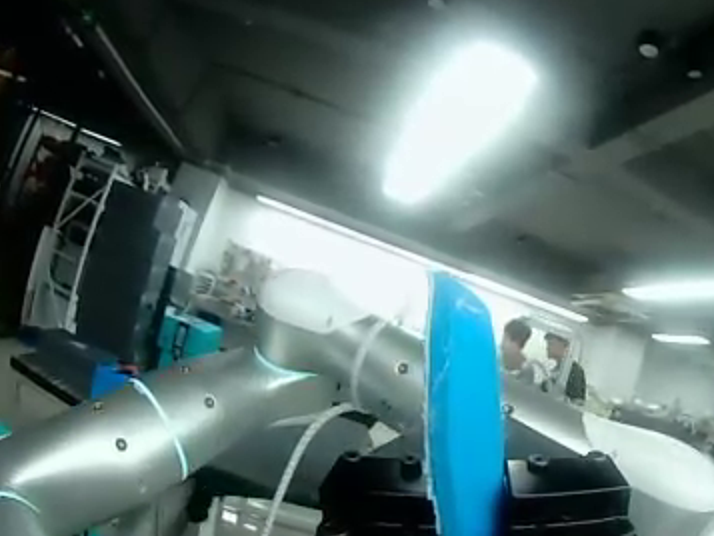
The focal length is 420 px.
[INFO] closest to lens, pixel x=149, y=29 or pixel x=227, y=325: pixel x=149, y=29
[INFO] closer to camera (pixel x=239, y=51 vs pixel x=121, y=271): pixel x=121, y=271
[INFO] farther from lens, pixel x=529, y=271 or pixel x=327, y=69: pixel x=529, y=271
[INFO] pixel x=173, y=509 camera depth: 1.06 m
[INFO] 3D distance between pixel x=173, y=509 and pixel x=121, y=271: 0.95 m
[INFO] straight-line distance pixel x=529, y=271 to pixel x=149, y=29: 5.16 m
[INFO] range pixel x=239, y=51 to pixel x=327, y=69: 0.91 m
